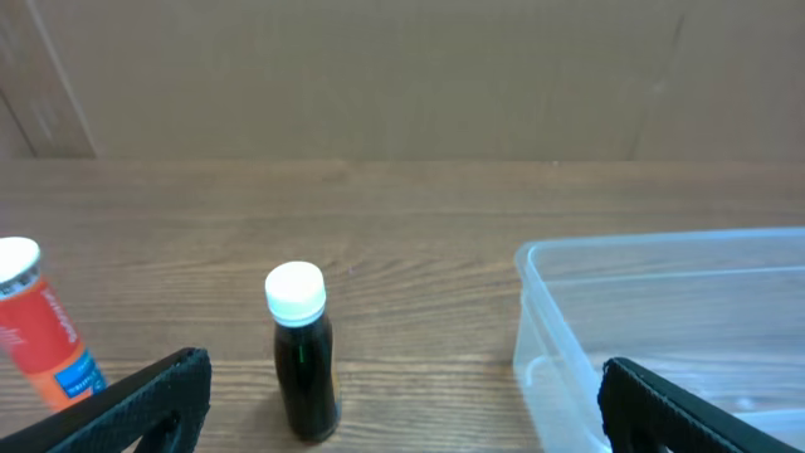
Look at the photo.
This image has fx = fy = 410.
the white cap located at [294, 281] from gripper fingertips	0.122 metres.
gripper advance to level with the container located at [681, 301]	0.175 metres.
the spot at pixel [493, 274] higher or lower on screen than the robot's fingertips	Higher.
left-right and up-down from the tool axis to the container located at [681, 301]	Right 0.205 metres and down 0.109 metres.
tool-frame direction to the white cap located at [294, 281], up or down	Down.
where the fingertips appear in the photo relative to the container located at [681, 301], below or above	Below.
